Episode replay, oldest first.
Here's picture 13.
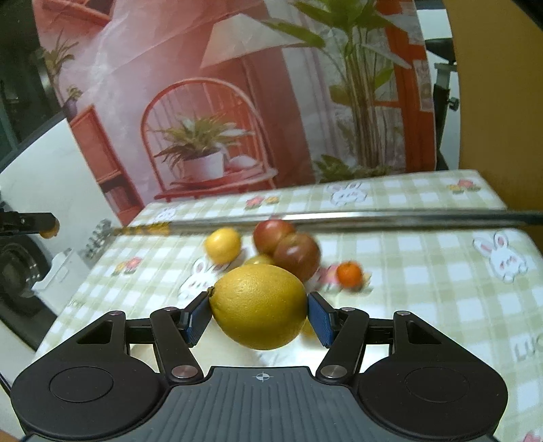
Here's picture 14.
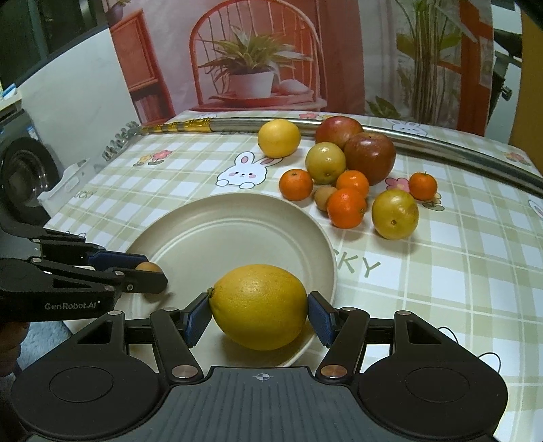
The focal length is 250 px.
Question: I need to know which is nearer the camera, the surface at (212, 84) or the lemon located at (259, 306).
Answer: lemon located at (259, 306)

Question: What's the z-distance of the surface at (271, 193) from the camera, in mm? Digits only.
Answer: 300

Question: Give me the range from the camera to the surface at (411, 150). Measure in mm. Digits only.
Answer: 315

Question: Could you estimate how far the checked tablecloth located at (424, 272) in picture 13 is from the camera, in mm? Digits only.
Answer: 282

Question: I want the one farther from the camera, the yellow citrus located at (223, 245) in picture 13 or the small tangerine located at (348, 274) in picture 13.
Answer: yellow citrus

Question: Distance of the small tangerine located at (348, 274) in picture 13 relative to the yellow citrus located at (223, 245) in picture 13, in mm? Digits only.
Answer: 195

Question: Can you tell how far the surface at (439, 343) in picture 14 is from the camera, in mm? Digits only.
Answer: 60

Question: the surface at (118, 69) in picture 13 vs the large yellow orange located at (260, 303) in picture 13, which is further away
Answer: surface at (118, 69) in picture 13

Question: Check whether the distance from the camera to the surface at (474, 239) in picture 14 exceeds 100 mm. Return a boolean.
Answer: True

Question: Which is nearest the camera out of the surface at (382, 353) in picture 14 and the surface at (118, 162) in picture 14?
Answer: surface at (382, 353) in picture 14

